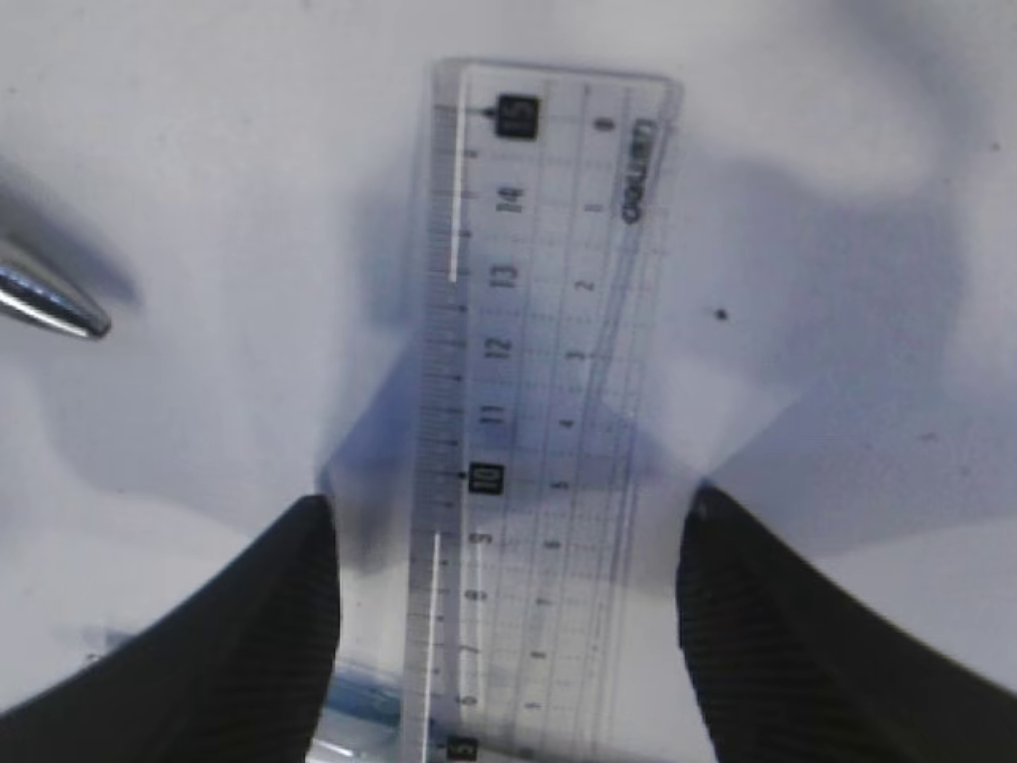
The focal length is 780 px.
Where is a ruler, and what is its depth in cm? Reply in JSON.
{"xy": [549, 158], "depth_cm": 9.6}
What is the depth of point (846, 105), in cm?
9.1
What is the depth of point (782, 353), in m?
0.106
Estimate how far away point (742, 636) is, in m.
0.093
